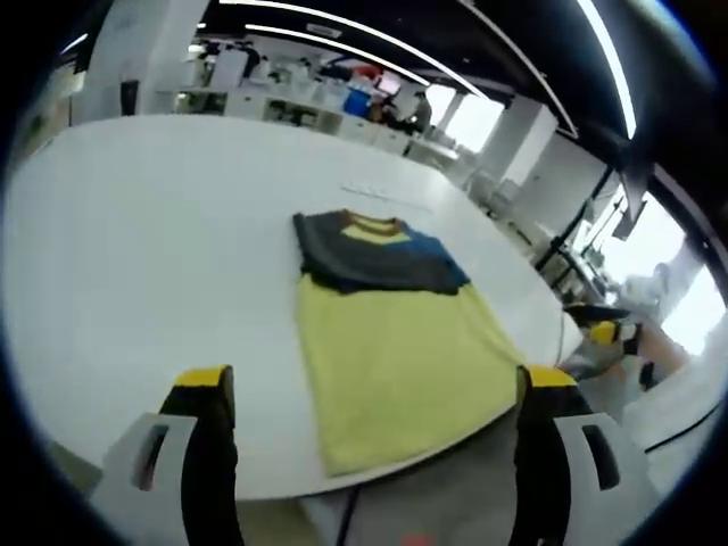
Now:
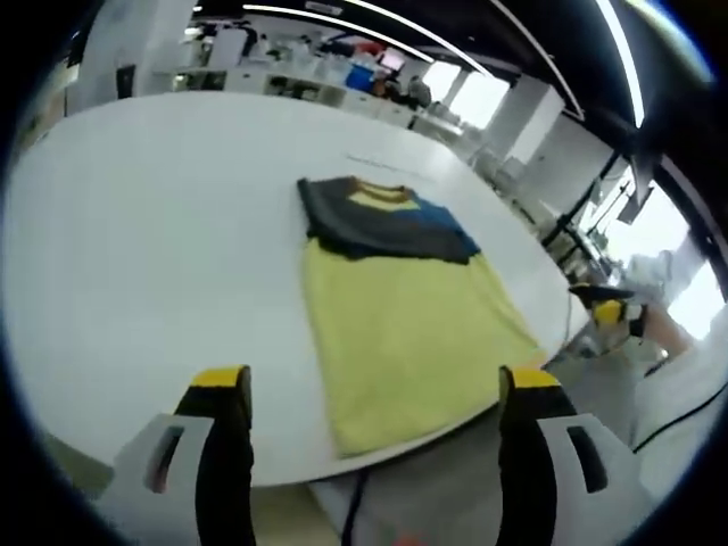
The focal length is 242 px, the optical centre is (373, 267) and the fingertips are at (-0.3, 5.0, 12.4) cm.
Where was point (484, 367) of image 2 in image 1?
[475, 394]
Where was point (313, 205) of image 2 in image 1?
[307, 240]
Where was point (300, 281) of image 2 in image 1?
[293, 314]
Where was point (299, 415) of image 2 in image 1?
[291, 435]
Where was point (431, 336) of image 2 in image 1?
[420, 365]
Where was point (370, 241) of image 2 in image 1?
[360, 276]
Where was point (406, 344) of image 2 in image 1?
[397, 373]
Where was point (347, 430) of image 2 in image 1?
[337, 451]
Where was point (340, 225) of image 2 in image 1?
[332, 261]
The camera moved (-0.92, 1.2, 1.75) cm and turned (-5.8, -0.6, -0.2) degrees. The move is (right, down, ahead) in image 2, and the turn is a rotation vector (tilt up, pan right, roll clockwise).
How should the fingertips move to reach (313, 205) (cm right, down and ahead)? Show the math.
In image 1: (307, 240)
Lens distortion: too large to triangulate
Depth ≈ 33.1 cm
Right of the camera ≈ -8.6 cm
Down from the camera ≈ -8.9 cm
Offset = (right, down, depth) - fingertips = (-8.6, -8.9, 33.1) - (-0.3, 5.0, 12.4) = (-8.3, -13.9, 20.7) cm
If I closed now, would that point be between the fingertips? no
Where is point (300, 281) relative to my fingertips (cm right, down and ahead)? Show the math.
In image 1: (293, 314)
Lens distortion: small
Without the rotation = (293, 314) rotated by (5.8, 0.6, 0.2) degrees = (297, 289)
Shift in y = 289 - 281 = 8 px, too small to triangulate
Depth ≈ 25.6 cm
Right of the camera ≈ -7.9 cm
Down from the camera ≈ 1.6 cm
Offset = (right, down, depth) - fingertips = (-7.9, 1.6, 25.6) - (-0.3, 5.0, 12.4) = (-7.6, -3.4, 13.2) cm
If I closed now, would that point be between the fingertips? no
